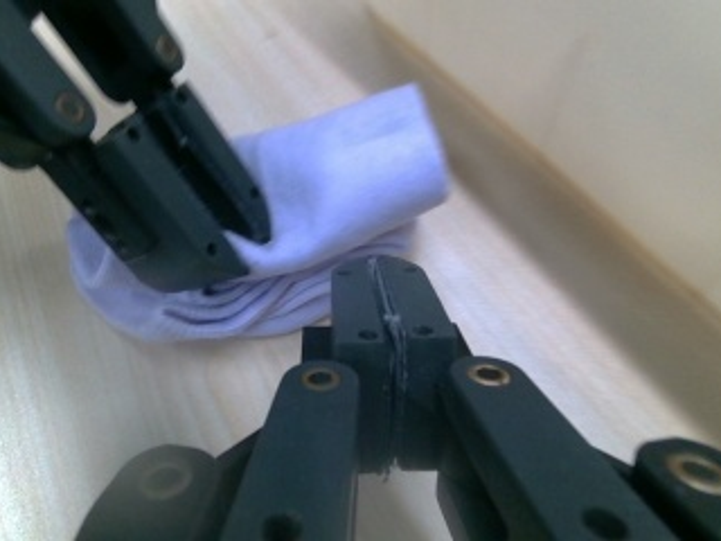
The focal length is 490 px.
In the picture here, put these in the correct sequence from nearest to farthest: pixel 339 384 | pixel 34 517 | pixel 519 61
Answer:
pixel 339 384
pixel 34 517
pixel 519 61

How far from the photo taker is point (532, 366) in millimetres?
126

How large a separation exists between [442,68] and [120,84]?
0.368 ft

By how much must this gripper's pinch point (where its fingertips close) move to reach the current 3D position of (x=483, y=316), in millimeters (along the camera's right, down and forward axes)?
(31, 4, 21)

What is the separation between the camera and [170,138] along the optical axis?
104 mm

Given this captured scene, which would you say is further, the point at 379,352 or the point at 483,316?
the point at 483,316

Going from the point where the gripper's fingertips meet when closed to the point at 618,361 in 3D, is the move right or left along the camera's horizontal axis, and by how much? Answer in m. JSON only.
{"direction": "right", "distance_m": 0.063}

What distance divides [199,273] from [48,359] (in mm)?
64

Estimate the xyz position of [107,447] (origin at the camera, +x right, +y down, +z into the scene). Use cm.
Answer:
(-6.4, 4.4, 11.8)

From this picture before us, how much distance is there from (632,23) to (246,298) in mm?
103

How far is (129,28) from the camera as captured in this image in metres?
0.097

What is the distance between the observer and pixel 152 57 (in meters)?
0.100

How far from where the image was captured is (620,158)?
0.127 metres

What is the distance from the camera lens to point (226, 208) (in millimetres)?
111

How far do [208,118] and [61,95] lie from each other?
0.032 meters

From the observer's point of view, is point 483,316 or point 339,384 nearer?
point 339,384

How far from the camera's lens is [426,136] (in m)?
0.109

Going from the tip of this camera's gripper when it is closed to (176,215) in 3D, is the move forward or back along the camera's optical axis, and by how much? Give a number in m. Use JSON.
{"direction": "back", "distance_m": 0.019}

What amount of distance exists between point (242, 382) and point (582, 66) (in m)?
0.115

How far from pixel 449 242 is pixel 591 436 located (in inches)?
2.42

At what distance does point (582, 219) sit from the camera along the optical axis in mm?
148

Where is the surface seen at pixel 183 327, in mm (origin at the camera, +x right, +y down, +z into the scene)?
(-44, 14, 119)

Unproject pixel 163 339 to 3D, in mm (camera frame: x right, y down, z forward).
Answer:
(-53, 18, 127)

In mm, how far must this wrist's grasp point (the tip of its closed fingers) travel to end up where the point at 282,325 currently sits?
27

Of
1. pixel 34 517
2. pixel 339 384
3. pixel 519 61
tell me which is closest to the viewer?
pixel 339 384

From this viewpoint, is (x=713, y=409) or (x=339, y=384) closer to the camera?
(x=339, y=384)

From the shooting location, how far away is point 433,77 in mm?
180
